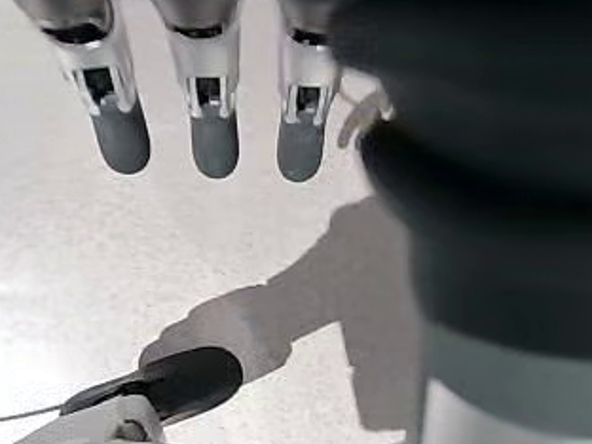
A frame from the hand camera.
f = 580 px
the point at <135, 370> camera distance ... 24 in
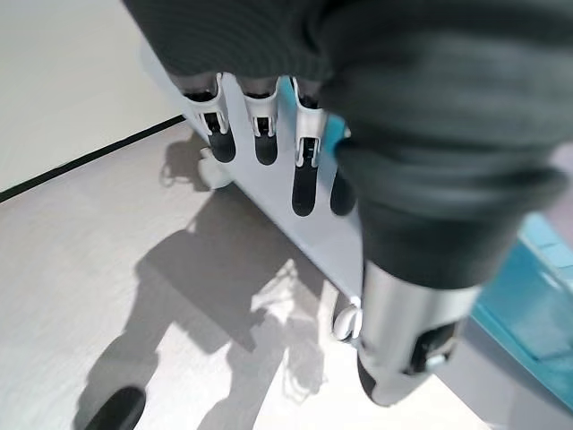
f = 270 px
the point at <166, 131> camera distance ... 31 in
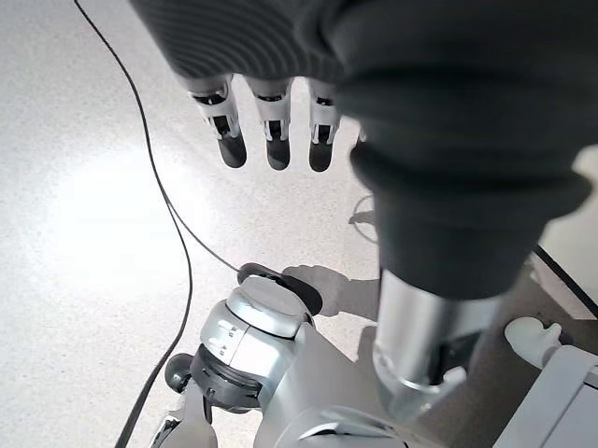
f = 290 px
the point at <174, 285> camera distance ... 24 in
